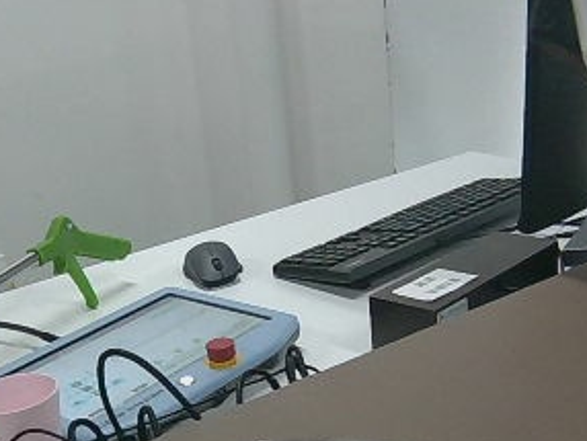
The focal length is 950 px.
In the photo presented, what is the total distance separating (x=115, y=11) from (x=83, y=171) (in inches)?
17.44

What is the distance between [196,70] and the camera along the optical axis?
2820mm

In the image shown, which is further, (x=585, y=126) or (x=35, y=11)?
(x=35, y=11)

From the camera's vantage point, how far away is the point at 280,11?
260.1 centimetres

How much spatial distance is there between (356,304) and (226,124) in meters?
1.73

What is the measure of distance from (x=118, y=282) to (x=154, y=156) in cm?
157.1

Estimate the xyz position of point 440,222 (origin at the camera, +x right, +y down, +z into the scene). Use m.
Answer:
(0.193, 0.004, 1.282)

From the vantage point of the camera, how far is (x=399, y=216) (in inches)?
53.29

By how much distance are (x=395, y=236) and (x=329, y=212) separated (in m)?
0.24

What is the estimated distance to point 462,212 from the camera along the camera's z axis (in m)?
1.32

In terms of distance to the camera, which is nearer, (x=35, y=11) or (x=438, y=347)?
(x=438, y=347)

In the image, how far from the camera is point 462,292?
944mm

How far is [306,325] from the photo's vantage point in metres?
1.06

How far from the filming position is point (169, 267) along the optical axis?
129.9 cm

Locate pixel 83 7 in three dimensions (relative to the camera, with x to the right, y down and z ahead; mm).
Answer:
(-564, -568, 2603)

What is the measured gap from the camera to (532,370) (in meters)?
0.69

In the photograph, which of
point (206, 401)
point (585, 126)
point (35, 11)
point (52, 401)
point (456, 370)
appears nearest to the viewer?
point (456, 370)

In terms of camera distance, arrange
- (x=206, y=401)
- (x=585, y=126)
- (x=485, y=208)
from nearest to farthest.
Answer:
1. (x=206, y=401)
2. (x=585, y=126)
3. (x=485, y=208)

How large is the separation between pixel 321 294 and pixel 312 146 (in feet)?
4.95

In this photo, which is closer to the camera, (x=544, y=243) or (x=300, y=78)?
(x=544, y=243)

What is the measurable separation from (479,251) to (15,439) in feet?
1.78

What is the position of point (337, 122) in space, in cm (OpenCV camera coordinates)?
(11.3, -25.4, 254.6)

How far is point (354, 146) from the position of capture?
99.37 inches
